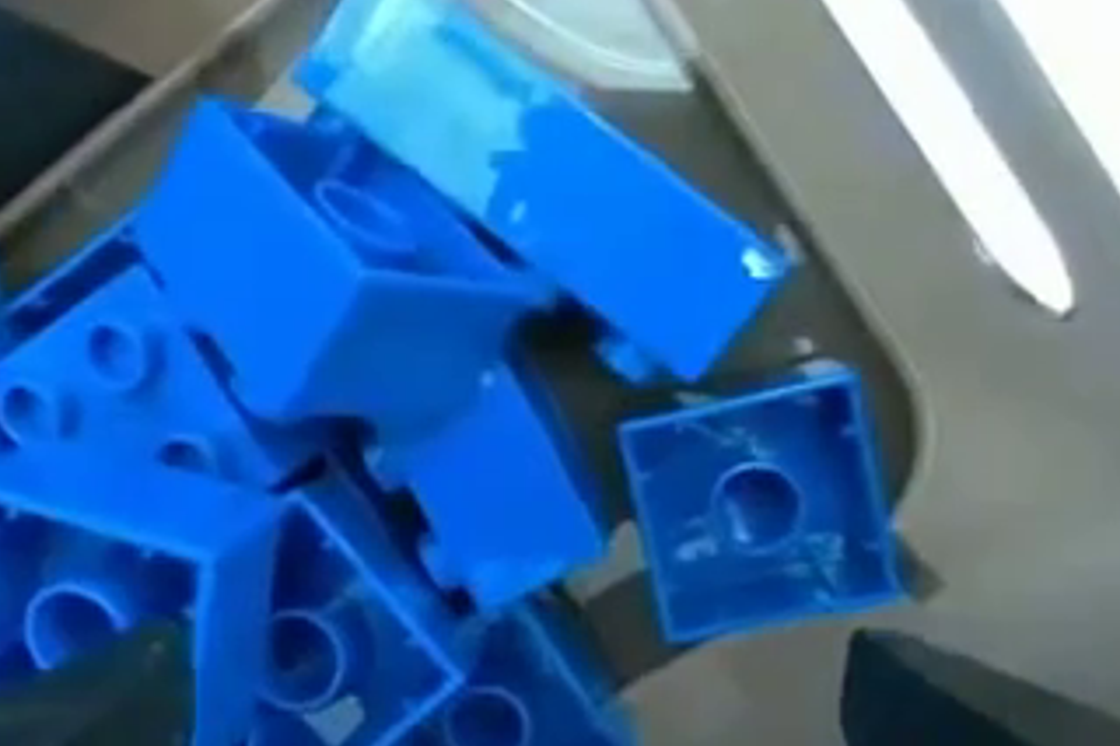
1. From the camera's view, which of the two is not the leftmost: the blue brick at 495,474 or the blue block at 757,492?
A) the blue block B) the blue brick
A)
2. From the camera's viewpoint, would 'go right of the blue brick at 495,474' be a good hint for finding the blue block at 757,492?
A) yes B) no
A)
